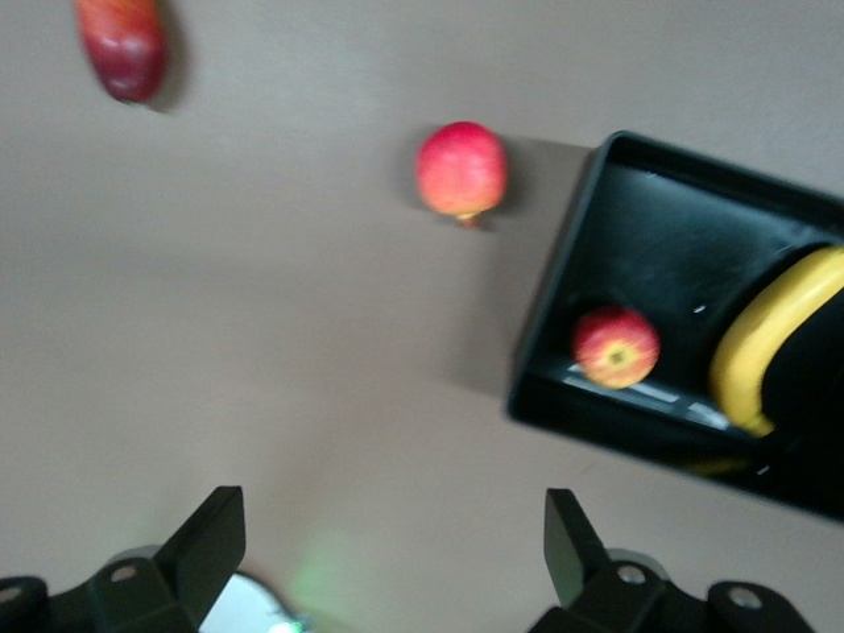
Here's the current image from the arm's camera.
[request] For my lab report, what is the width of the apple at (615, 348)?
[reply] Probably around 7.4 centimeters.
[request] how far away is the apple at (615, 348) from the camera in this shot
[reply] It's roughly 43.7 centimeters from the lens.
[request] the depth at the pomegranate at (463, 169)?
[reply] The camera is 40.1 centimeters from the pomegranate at (463, 169).
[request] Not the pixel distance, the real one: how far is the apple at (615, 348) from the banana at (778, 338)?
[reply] They're about 14.7 centimeters apart.
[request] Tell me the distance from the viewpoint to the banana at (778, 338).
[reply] Its depth is about 44.3 centimeters.
